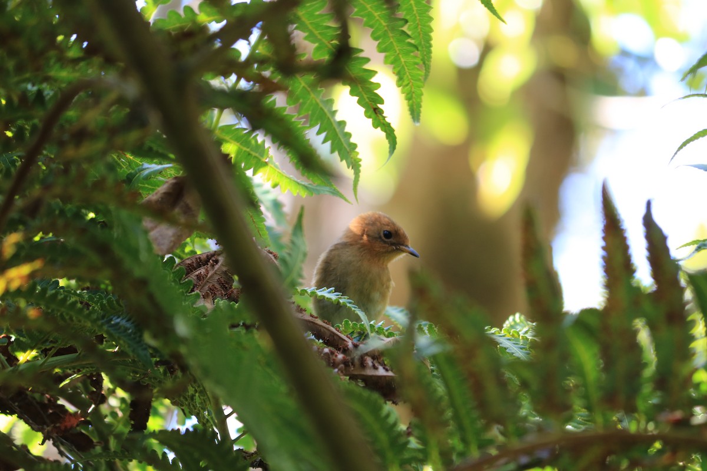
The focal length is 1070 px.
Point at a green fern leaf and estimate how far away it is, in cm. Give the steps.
Position in the image: (620, 316)
Opposite edges: (605, 185), (624, 410)
Apparent size = sqrt((624 - 605)**2 + (410 - 185)**2) = 226 px
Actual size ~ 9.0 cm
Depth = focal length * actual size / apparent size = 1070 * 9.0 / 226 = 42.6 cm
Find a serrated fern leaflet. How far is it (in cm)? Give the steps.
Position in the image: (264, 162)
Opposite edges: (217, 130), (337, 194)
Apparent size = sqrt((337 - 217)**2 + (194 - 130)**2) = 136 px
Actual size ~ 8.3 cm
Depth = focal length * actual size / apparent size = 1070 * 8.3 / 136 = 65.3 cm
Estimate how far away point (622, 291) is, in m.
0.425
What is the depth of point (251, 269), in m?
0.360
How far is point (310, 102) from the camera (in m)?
0.618
